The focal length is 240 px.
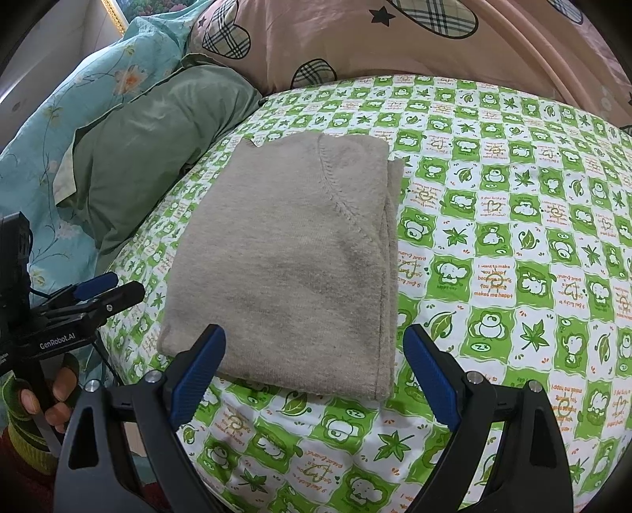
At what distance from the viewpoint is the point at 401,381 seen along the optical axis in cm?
15.6

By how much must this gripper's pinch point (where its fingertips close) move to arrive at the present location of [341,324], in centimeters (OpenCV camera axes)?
(1.7, 0.6, 2.8)

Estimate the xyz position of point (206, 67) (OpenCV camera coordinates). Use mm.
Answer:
(-301, -542, 472)

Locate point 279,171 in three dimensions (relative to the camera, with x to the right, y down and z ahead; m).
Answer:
(-0.038, -0.097, 0.253)

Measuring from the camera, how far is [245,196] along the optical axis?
24.1cm

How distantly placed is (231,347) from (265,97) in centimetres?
60.7

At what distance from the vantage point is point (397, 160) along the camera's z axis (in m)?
0.258

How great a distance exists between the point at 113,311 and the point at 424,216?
0.290m

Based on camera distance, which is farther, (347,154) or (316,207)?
(347,154)

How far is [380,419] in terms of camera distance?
144 millimetres

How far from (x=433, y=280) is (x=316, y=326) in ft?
0.351

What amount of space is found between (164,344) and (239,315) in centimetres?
10.8

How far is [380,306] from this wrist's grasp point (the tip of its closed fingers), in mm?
46

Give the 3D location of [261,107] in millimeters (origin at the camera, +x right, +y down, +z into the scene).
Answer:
(-132, -384, 514)

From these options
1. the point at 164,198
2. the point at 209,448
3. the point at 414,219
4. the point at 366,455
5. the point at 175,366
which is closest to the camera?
the point at 175,366

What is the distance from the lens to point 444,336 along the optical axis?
0.516 ft

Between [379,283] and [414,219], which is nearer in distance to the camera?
[379,283]

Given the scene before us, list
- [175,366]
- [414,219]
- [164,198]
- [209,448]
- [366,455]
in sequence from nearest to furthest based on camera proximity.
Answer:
1. [175,366]
2. [366,455]
3. [209,448]
4. [414,219]
5. [164,198]

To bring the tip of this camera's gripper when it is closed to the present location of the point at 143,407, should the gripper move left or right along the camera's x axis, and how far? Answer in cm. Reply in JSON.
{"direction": "left", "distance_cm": 5.4}

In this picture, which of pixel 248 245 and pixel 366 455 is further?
pixel 248 245

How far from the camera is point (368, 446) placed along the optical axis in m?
0.132

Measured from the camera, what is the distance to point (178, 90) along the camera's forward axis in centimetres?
41.9

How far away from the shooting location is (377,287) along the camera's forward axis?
15.1cm

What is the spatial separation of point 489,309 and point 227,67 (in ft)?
2.523

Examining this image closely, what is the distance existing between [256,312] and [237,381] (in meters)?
0.073

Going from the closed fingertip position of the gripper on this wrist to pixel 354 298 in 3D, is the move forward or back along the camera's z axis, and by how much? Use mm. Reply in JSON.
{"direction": "forward", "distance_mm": 30}

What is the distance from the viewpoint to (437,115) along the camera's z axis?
0.942 feet
